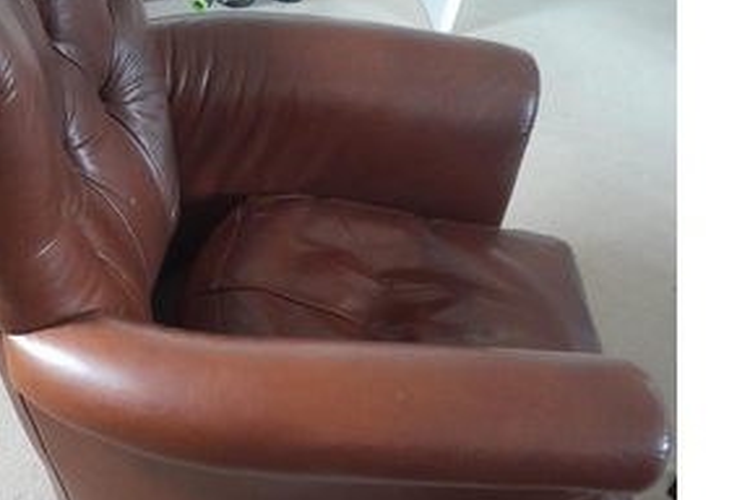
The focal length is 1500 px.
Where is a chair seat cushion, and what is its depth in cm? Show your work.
Position in the image: (386, 279)
Edge pixels: (199, 264), (584, 300)
Size in the image = sqrt((584 - 199)^2 + (300 - 264)^2) = 387 px
Real size ≈ 46.3 cm
Depth = focal length * real size / size in the image = 1500 * 46.3 / 387 = 179.5 cm
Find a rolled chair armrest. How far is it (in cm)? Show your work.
Position in the image: (350, 407)
Edge pixels: (11, 376), (667, 438)
Size in the image = sqrt((667 - 11)^2 + (438 - 376)^2) = 659 px
Real size ≈ 62.0 cm
Depth = focal length * real size / size in the image = 1500 * 62.0 / 659 = 141.1 cm
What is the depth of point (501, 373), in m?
1.43
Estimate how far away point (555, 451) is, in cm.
140.1
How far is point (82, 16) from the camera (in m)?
1.65
